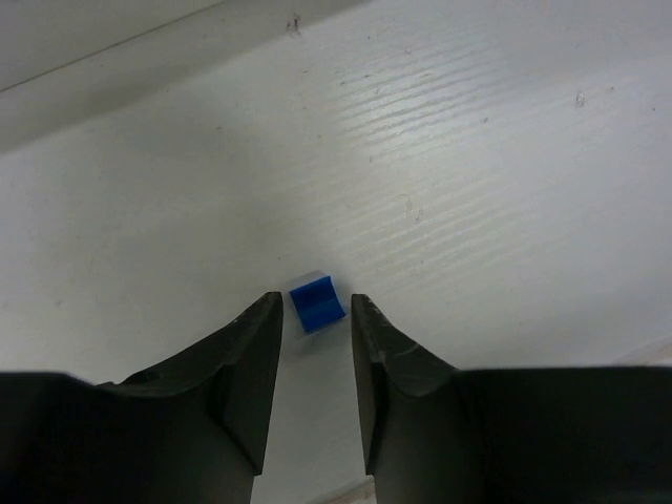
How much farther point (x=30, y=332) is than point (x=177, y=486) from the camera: 78 mm.
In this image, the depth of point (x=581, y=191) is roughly 164 mm.
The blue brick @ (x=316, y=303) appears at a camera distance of 149 mm.
